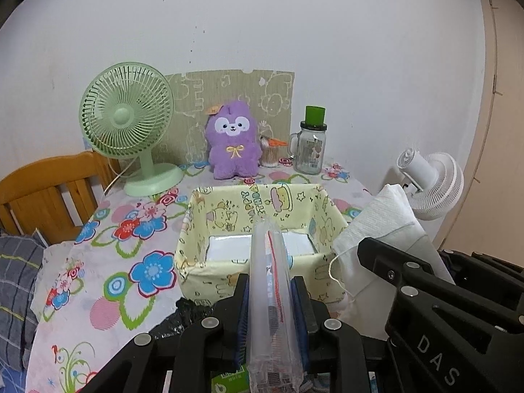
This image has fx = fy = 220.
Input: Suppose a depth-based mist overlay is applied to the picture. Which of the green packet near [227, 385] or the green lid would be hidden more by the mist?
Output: the green lid
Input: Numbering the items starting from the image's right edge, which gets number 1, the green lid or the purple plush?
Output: the green lid
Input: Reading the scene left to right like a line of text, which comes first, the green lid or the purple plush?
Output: the purple plush
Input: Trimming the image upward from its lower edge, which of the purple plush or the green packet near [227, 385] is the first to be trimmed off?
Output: the green packet
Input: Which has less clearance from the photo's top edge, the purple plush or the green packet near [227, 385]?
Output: the purple plush
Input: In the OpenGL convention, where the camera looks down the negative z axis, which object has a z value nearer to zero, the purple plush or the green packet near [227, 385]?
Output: the green packet
